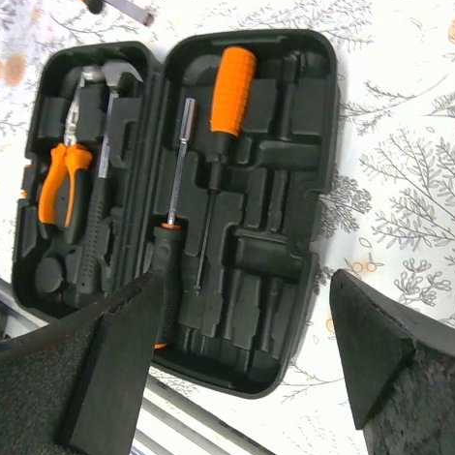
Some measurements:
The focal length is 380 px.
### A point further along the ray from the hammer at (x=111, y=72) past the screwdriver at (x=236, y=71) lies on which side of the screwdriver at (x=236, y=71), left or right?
right

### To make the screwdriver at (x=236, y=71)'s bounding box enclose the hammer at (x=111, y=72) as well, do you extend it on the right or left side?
left

